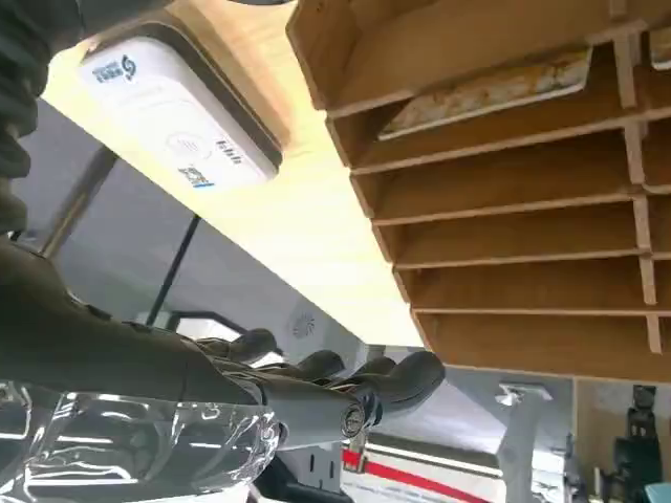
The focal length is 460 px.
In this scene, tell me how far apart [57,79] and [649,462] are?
2129 millimetres

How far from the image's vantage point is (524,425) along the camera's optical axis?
3.203 metres

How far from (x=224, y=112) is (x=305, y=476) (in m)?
1.218

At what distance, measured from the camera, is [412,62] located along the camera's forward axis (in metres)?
0.167

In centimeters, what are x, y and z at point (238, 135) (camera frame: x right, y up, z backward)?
(-6.3, 7.5, -29.4)

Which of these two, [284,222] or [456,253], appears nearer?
[456,253]

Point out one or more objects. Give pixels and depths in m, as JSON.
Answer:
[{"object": "white sensor", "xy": [174, 132], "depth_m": 0.300}]

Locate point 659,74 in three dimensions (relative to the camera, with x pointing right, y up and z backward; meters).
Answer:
(0.098, 0.054, -0.137)

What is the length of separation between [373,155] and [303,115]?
0.130m

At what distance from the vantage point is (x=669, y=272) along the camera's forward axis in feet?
0.569

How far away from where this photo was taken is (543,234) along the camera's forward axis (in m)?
0.181

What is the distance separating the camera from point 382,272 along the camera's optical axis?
47.7 centimetres

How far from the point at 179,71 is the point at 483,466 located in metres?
7.292

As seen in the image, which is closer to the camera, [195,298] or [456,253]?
[456,253]

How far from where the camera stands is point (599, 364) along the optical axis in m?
0.195

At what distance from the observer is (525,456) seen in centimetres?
309.4

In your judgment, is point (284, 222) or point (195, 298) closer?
point (284, 222)

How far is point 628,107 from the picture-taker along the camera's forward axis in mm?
136
